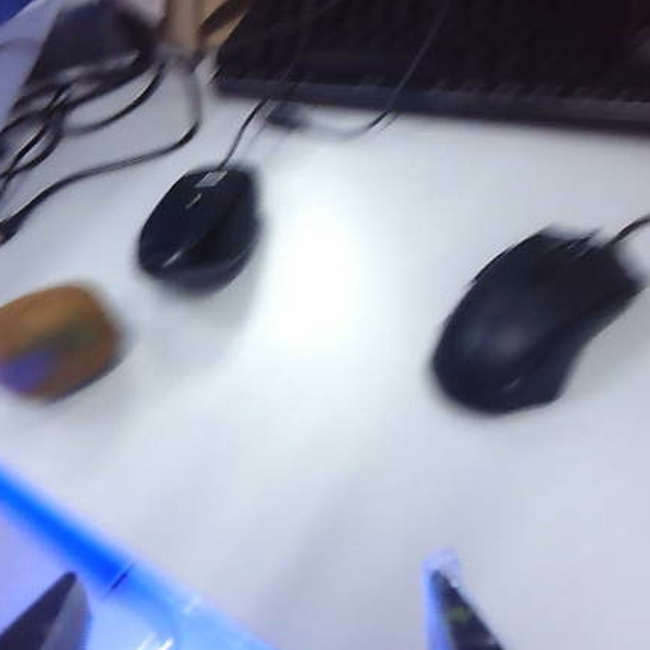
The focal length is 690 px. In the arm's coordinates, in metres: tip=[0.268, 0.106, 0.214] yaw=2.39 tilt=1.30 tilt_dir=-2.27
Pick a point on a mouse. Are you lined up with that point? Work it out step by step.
Mouse: pixel (541, 300)
Where the gripper would land if lowered vertically: below the image
Error right in the image ≈ 0.082 m
Error up in the image ≈ 0.190 m
Image right, in the arm's axes = (cos(yaw), sin(yaw)) = (cos(2.39), sin(2.39)) = (-0.731, 0.683)
Image up, in the arm's axes = (-sin(yaw), cos(yaw)) = (-0.683, -0.731)
Move = error right × image right + error up × image up = 0.082 × (-0.731, 0.683) + 0.190 × (-0.683, -0.731) = (-0.190, -0.083) m
Target = tip + move = (0.268, 0.106) + (-0.190, -0.083) = (0.078, 0.023) m
Distance to move = √((-0.190)² + (-0.083)²) = 0.207 m
Lined up (within 0.02 m)? 0.207 ≥ 0.02, so no
